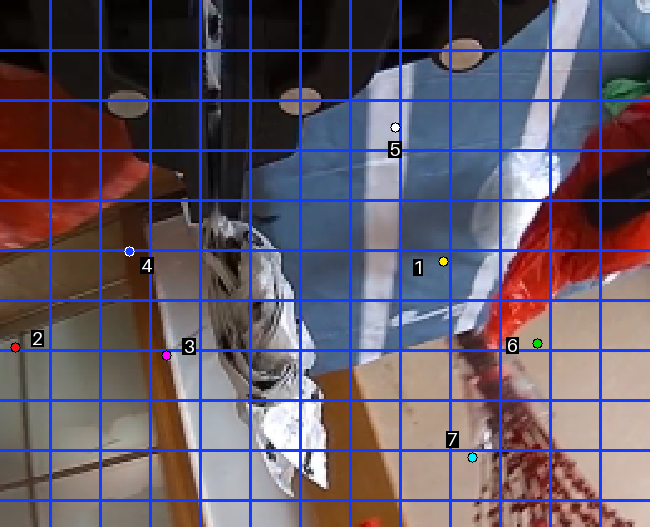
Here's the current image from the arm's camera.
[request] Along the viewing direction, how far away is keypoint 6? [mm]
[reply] 1074 mm
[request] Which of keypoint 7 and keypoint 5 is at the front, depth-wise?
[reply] keypoint 5
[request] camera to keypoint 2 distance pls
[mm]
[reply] 1425 mm
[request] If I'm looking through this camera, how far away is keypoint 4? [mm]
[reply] 1219 mm
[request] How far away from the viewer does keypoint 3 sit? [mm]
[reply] 1056 mm
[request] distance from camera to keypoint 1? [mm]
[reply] 496 mm
